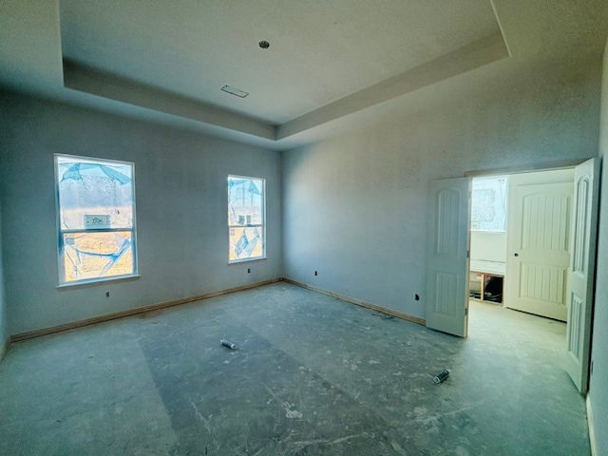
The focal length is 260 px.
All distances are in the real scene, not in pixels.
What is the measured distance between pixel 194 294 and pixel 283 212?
103 inches

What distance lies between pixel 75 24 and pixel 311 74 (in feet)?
7.77

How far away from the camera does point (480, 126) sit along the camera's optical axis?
10.5ft

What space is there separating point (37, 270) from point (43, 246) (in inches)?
12.4

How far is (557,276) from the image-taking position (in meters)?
3.86

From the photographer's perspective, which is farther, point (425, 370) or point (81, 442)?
point (425, 370)

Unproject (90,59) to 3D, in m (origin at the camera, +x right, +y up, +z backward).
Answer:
(-2.42, 1.91, -2.94)

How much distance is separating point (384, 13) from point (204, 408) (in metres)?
3.68

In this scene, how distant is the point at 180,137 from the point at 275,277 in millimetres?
3542

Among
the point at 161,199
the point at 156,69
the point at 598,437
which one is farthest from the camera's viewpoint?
the point at 161,199

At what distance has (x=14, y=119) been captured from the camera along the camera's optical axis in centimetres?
323

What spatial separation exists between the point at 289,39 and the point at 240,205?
3488 mm

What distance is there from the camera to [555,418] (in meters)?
2.01

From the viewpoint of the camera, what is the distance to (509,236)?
14.1 ft

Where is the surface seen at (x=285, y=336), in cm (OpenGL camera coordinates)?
(-24, -142, -338)

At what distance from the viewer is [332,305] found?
180 inches

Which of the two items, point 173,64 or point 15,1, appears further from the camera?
point 173,64

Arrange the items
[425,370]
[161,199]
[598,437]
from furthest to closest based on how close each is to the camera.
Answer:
[161,199] → [425,370] → [598,437]

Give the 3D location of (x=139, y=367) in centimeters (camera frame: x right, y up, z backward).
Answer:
(-172, -145, -270)

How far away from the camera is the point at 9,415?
6.66 feet

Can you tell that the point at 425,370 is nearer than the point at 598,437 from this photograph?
No

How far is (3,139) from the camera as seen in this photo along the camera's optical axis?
3172mm

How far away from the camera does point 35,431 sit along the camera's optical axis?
1885mm
